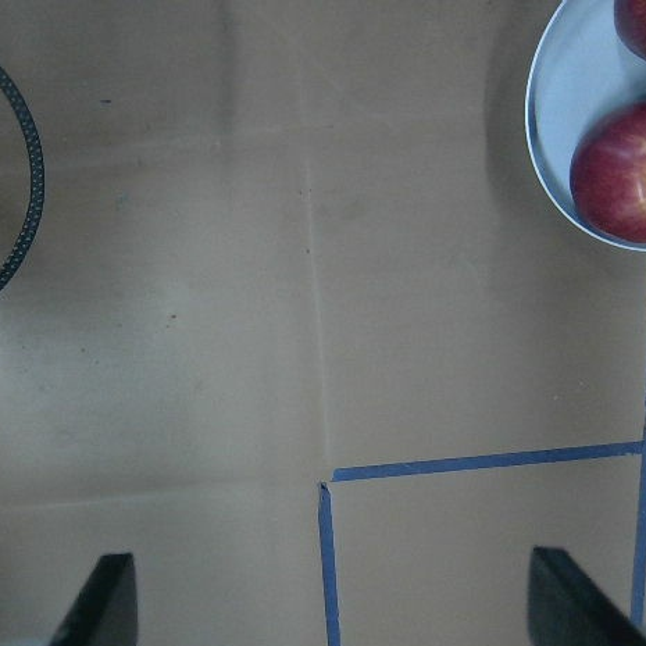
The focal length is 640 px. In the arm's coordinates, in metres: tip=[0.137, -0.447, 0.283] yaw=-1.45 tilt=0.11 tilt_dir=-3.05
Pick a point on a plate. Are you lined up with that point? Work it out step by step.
Plate: at (585, 75)
Going straight down, the gripper lands at: (300, 334)
Error right in the picture ≈ 0.177 m
Error up in the picture ≈ 0.162 m
Picture right, in the arm's axes = (cos(yaw), sin(yaw)) = (cos(-1.45), sin(-1.45)) = (0.121, -0.993)
Picture up, in the arm's axes = (-sin(yaw), cos(yaw)) = (0.993, 0.121)
Move = error right × picture right + error up × picture up = 0.177 × (0.121, -0.993) + 0.162 × (0.993, 0.121) = (0.182, -0.156) m
Target = tip + move = (0.137, -0.447) + (0.182, -0.156) = (0.319, -0.603) m
Distance to move = √(0.182² + (-0.156)²) = 0.240 m
Lined up (within 0.02 m)? 0.240 ≥ 0.02, so no
